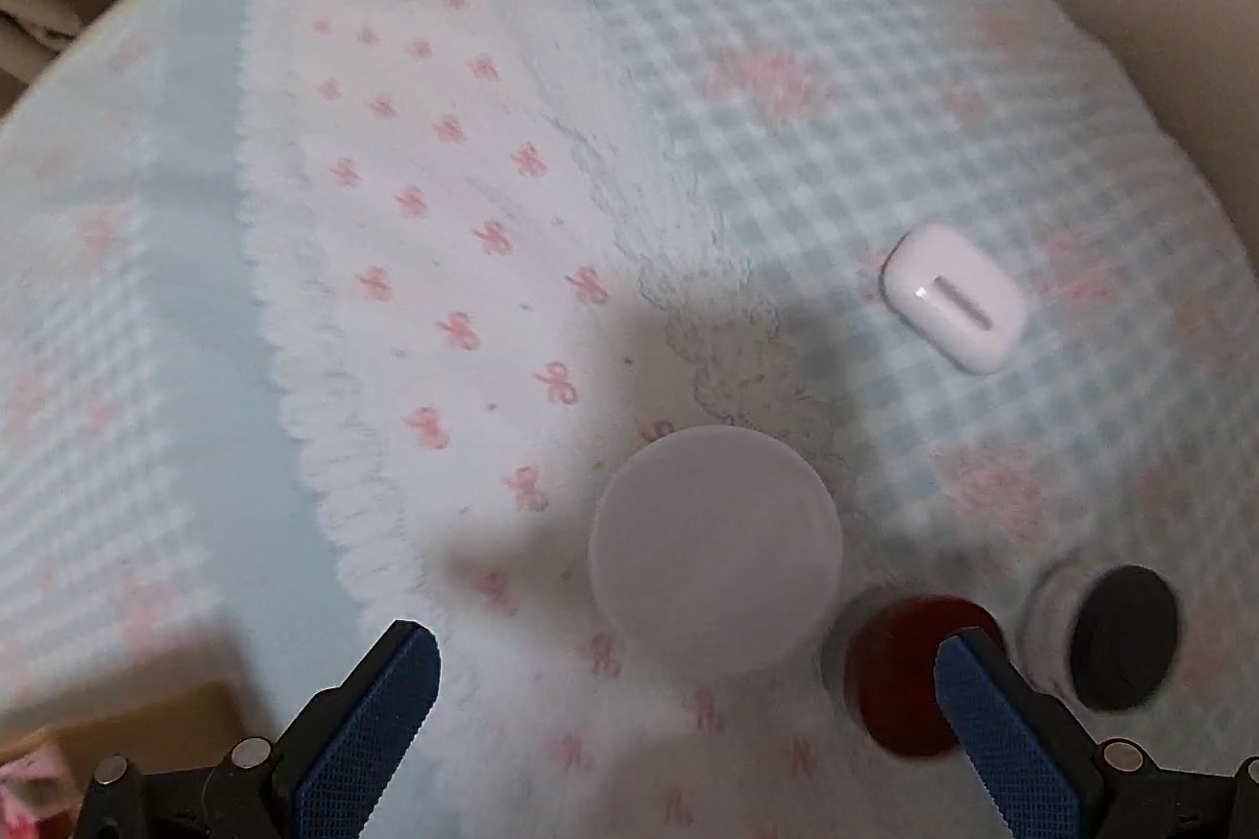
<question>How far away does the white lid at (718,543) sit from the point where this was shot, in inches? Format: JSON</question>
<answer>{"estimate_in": 6.0}</answer>
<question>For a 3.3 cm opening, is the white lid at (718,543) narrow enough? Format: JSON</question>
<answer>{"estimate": false}</answer>
